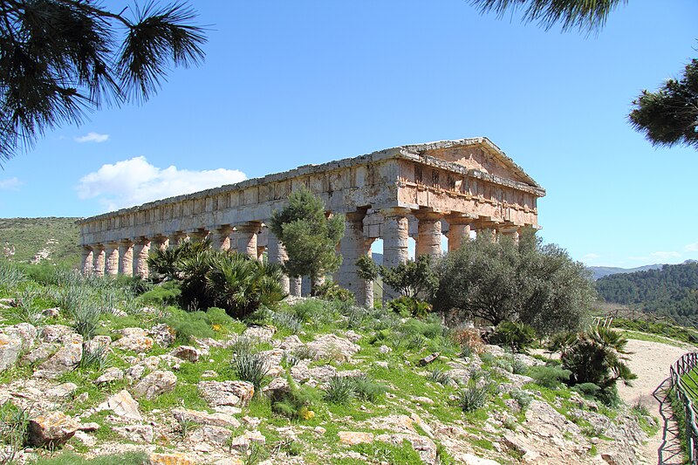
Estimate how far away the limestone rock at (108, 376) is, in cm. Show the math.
Edge pixels: (93, 382), (123, 373)
Physical size ≈ 34.5 cm
Size in pixels = √((123 − 93)² + (382 − 373)²) = 31 px
Focal length ≈ 550 px
Distance from the camera = focal length × physical size ÷ size in pixels = 550 × 34.5 ÷ 31 = 612.1 cm
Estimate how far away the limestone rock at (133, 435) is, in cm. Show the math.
Edge pixels: (112, 429), (153, 433)
Physical size ≈ 38.4 cm
Size in pixels = √((153 − 112)² + (433 − 429)²) = 41 px
Distance from the camera = focal length × physical size ÷ size in pixels = 550 × 38.4 ÷ 41 = 515.1 cm
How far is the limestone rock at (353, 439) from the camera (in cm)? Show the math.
Edge pixels: (337, 434), (373, 436)
Physical size ≈ 39.8 cm
Size in pixels = √((373 − 337)² + (436 − 434)²) = 36 px
Distance from the camera = focal length × physical size ÷ size in pixels = 550 × 39.8 ÷ 36 = 608.1 cm
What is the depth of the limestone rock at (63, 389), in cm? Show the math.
Edge pixels: (46, 395), (77, 385)
Physical size ≈ 31.9 cm
Size in pixels = √((77 − 46)² + (395 − 385)²) = 33 px
Distance from the camera = focal length × physical size ÷ size in pixels = 550 × 31.9 ÷ 33 = 531.7 cm
